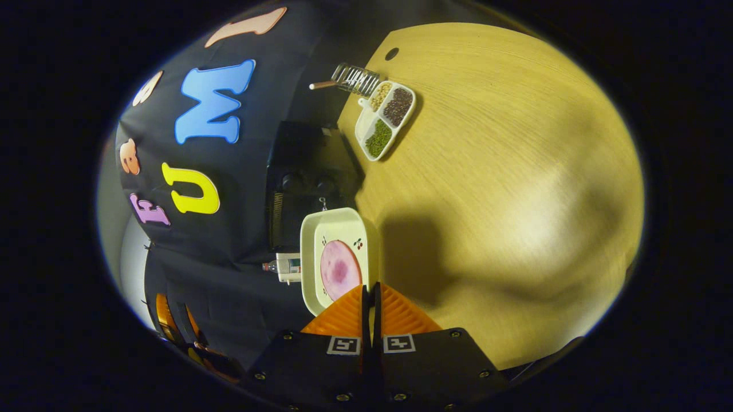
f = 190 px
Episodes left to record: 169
Prompt: Judging from the image, how far is the white square plate located at (x=335, y=229) from the point at (x=376, y=286)?
Response: 9.3 centimetres

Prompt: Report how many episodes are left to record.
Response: 169 episodes

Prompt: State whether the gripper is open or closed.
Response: The gripper looks closed or nearly closed.

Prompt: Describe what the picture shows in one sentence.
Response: A fisheye view shows a gripper with orange fingers over a light wooden table, near a pale tray holding a round pink item and a divided dish of small grains or beans, with colorful letters on a dark surface to the left.

